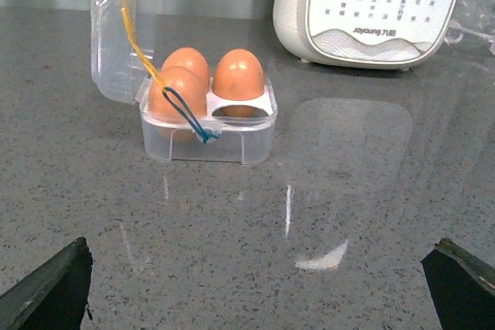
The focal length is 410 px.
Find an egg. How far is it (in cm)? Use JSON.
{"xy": [188, 58], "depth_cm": 31.9}
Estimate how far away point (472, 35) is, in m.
0.609
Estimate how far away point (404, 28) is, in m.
0.436
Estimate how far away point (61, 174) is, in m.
0.281
